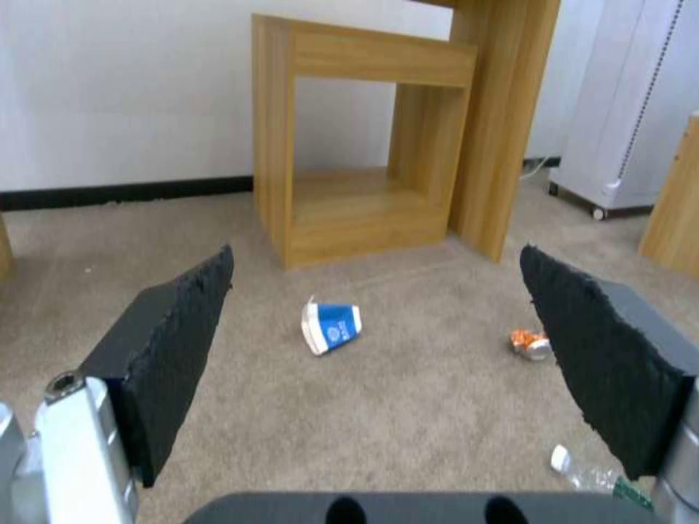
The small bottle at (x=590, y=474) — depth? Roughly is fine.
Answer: 572 millimeters
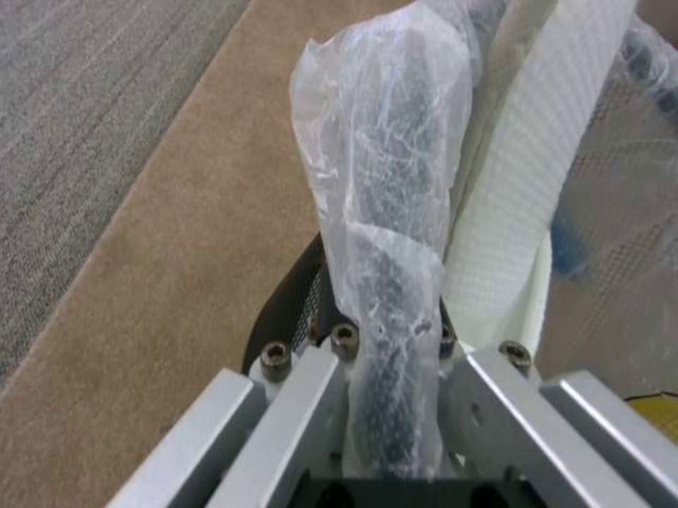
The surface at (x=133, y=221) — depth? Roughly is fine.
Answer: 453 millimeters
